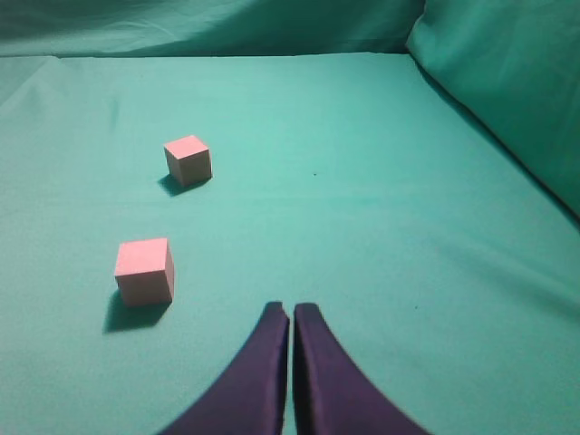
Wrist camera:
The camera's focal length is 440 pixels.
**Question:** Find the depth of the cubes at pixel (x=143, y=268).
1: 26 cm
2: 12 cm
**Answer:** 1

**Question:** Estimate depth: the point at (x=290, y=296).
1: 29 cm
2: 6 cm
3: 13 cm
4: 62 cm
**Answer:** 1

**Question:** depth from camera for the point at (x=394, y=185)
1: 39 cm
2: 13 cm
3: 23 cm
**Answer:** 1

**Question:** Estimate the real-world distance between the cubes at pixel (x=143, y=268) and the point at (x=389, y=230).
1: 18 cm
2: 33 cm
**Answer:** 1

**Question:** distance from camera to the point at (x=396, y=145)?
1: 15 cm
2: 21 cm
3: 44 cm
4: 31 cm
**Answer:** 3

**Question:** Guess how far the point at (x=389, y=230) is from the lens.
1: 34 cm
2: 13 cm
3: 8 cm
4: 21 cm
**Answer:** 1

